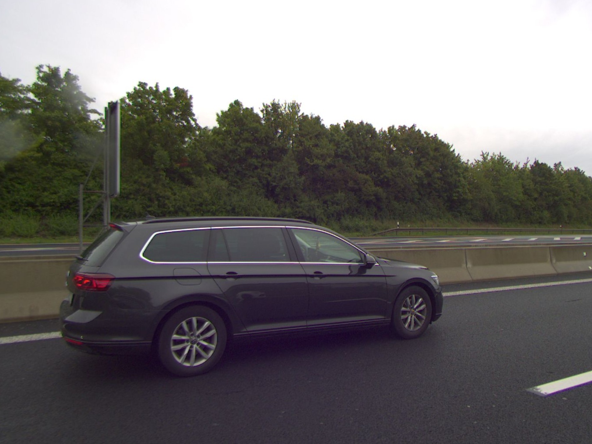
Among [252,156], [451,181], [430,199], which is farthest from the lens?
[451,181]

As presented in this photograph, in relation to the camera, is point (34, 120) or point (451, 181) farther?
point (451, 181)

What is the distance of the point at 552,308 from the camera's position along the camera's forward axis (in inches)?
283

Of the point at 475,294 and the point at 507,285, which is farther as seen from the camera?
the point at 507,285

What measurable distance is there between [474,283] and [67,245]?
8508mm

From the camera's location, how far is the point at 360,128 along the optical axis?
50154 millimetres

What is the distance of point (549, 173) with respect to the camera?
73.9 m

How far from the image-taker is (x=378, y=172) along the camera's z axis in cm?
4781

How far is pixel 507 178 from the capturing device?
60.9m

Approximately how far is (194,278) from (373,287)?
2.15 metres

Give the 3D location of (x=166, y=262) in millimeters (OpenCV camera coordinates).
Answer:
(-1198, 357, 4011)

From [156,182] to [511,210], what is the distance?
173ft

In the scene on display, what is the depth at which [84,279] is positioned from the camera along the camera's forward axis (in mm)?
3689

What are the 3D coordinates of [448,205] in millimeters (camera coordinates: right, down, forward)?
(20444, -2107, 57098)

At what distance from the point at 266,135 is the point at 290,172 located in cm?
450

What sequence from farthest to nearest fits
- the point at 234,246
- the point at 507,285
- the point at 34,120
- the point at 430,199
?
the point at 430,199 → the point at 34,120 → the point at 507,285 → the point at 234,246

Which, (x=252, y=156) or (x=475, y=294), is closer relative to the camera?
(x=475, y=294)

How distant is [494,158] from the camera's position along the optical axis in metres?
69.4

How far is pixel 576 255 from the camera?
12813mm

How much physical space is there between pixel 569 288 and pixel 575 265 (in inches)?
166

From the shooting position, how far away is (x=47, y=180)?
3037 centimetres

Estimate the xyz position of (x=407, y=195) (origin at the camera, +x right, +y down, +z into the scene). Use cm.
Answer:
(1334, -299, 5063)

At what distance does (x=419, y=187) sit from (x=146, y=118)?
32787 millimetres
